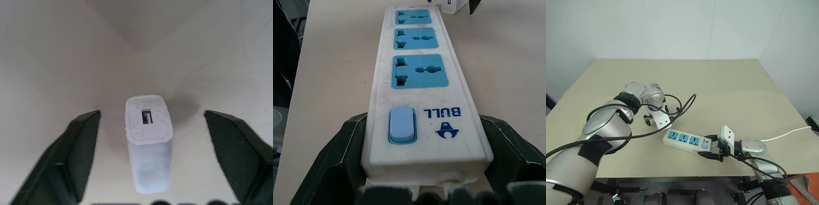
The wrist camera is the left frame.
Actual length of the white charger at (148, 140), please.
(A) 20 mm (B) 34 mm (C) 60 mm
C
what depth is the white charger at (148, 140) at
(A) 28 mm (B) 40 mm (C) 57 mm (D) 81 mm
D
Is the white charger at (148, 140) small enough across to fit a 10 mm opening?
(A) No (B) Yes
A
